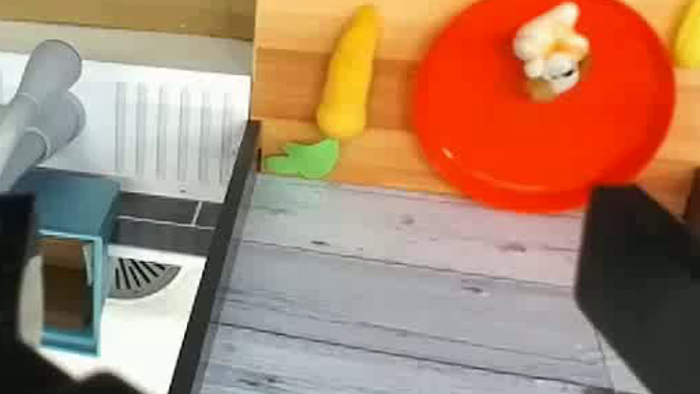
Guess how far the white toy is from the lens. Reply in plain English.

About 76.9 cm.

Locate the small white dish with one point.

I can't find the small white dish in this picture.

Along the viewing direction, how far away is the yellow carrot-like toy? Reply in plain English.

79.4 cm, roughly.

what depth is the spot at (303, 265) at
Reply in plain English.

Roughly 74.0 cm from the viewpoint.

At which pixel can you see a red plate, and how far away, in centimeters?

(459, 120), 81.9 cm

Is distance camera to the spot at (573, 255) smaller than 200 cm?

Yep

